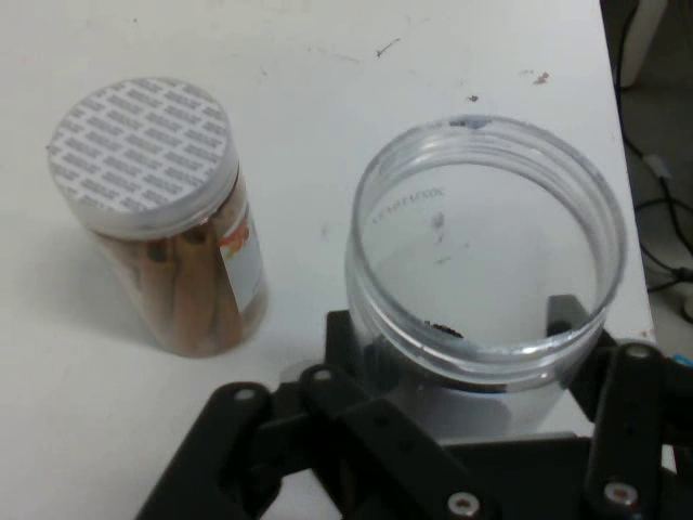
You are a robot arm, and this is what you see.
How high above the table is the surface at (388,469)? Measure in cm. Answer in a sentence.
It's 19.1 cm up.
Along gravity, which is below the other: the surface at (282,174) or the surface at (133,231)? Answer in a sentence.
It's the surface at (282,174).
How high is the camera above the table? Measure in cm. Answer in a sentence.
The camera is at 29.3 cm.
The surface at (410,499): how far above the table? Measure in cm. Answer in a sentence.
It's 19.5 cm up.
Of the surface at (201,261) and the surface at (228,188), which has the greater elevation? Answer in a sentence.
It's the surface at (228,188).
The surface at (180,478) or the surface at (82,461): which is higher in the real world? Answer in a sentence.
The surface at (180,478) is higher.
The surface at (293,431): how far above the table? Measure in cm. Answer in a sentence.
Its height is 16.1 cm.
